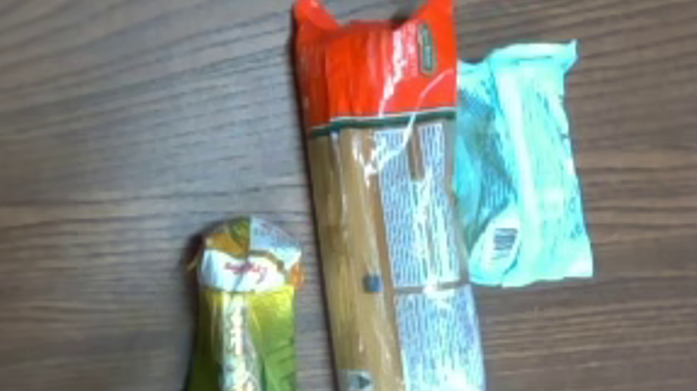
At what distance from the camera does the surface at column 30, row 86 appear (centimeters)? Just the number.
38

which one closer to camera, the surface at column 52, row 309 or the surface at column 673, row 256?
surface at column 52, row 309

Depth reading at the surface at column 605, row 202 (centimeters)? Just the number.
46

Work out how far the surface at column 666, row 105 is from the camera's viewpoint. Report lengths in centimeters. Just the number.
48

Find the distance between the surface at column 610, row 146 and the camera. Report lengths in centimeters. Just the number.
47

i need the depth for the surface at column 241, row 1
Report lengths in centimeters. Just the number.
41

Estimate the true distance between the surface at column 610, row 146 and the surface at column 241, row 1. Report lengths in centimeters. Just the number.
22

